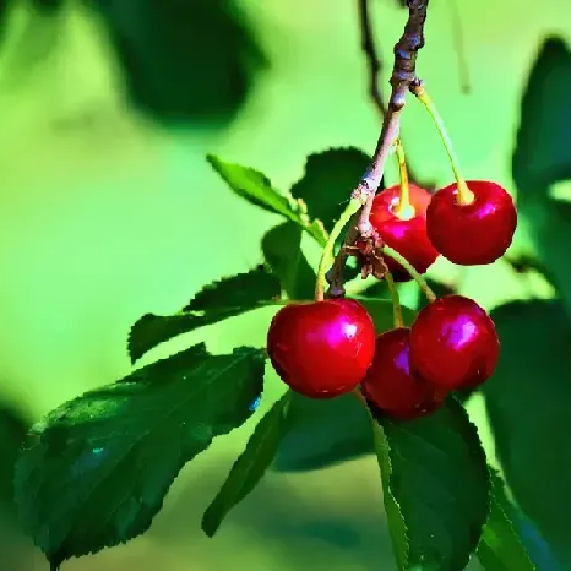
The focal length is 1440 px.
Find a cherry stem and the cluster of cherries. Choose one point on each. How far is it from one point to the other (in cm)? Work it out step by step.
Cherry stem: pixel (445, 140), depth ~ 25.7 cm
Cluster of cherries: pixel (434, 333), depth ~ 25.7 cm
Offset in the image plane ~ 3.5 cm
Depth offset = 25.7 - 25.7 = 0.0 cm
Total distance = sqrt(offset in the image plane**2 + depth offset**2) = sqrt(3.5**2 + 0.0**2) = 3.5 cm
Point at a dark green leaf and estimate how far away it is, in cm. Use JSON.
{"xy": [128, 447], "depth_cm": 26.5}
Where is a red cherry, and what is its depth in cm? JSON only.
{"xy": [321, 346], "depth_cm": 25.1}
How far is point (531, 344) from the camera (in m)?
0.356
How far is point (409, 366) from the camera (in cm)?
26.4
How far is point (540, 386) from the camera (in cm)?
35.4
